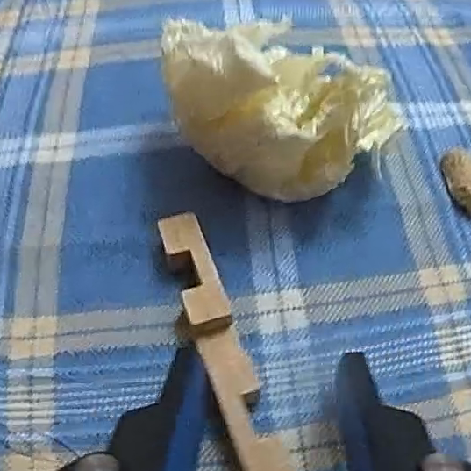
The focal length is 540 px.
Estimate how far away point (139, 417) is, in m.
0.094
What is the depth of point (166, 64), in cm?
14.5
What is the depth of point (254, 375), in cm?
12.6
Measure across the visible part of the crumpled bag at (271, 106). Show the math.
True size ≈ 6.5 cm
Opposite edges: (158, 46), (362, 155)
Apparent size = sqrt((362 - 158)^2 + (155 - 46)^2) = 231 px
